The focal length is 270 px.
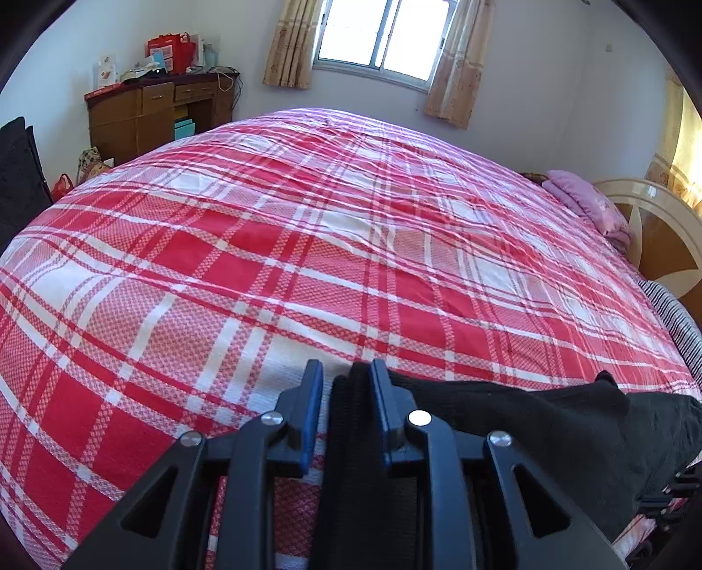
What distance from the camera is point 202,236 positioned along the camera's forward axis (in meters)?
0.158

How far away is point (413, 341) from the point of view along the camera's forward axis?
0.148m

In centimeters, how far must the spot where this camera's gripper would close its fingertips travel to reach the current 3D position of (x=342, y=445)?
4.3

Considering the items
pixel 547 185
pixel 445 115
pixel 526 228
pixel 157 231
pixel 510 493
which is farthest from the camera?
pixel 445 115

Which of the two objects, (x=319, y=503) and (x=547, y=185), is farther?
(x=547, y=185)

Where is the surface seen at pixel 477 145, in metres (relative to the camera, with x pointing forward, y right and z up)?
(1.634, 1.037, 1.186)

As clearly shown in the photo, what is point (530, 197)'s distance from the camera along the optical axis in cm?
68.8

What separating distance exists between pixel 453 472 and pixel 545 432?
109 mm

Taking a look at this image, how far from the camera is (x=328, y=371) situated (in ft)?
0.390

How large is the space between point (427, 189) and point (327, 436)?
0.376m

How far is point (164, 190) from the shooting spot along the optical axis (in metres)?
0.186

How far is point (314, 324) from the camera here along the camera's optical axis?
0.135m

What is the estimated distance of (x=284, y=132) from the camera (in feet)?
1.254

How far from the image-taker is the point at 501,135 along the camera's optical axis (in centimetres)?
152.5

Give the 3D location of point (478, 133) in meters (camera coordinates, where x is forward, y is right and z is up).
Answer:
(1.572, 1.030, 1.268)

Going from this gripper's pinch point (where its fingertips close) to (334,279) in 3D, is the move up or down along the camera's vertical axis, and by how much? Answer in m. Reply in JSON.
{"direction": "up", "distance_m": 0.047}

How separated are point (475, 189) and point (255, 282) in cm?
51.1

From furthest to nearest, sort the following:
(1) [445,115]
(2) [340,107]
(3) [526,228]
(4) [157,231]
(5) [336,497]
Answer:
(2) [340,107] > (1) [445,115] > (3) [526,228] > (4) [157,231] > (5) [336,497]

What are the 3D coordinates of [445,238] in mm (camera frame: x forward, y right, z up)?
(257, 105, 63)

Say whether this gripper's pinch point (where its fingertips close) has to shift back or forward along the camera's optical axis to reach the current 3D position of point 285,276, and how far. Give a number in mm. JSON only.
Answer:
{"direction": "forward", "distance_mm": 26}

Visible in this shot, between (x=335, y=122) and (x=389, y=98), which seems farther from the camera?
(x=389, y=98)

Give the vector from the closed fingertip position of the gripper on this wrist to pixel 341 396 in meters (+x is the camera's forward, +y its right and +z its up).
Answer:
(-0.022, 0.000, -0.006)

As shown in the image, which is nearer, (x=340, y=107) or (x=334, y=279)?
(x=334, y=279)

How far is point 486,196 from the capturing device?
456 mm

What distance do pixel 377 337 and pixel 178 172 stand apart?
0.248m

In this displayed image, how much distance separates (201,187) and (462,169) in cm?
64.2

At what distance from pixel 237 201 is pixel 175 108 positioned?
5.904ft
